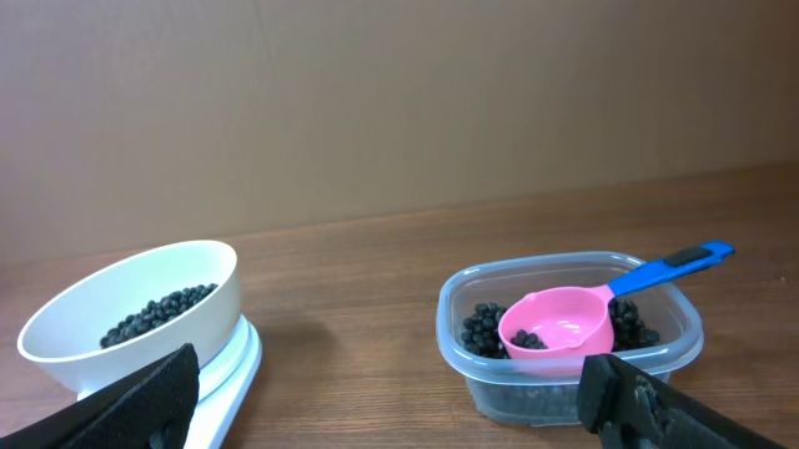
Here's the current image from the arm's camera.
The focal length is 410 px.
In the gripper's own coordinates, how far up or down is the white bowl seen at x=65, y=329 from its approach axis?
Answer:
Down 155 mm.
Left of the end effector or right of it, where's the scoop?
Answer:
Right.
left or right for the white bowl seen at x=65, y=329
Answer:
Left.
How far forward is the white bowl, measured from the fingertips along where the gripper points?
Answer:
202 mm.
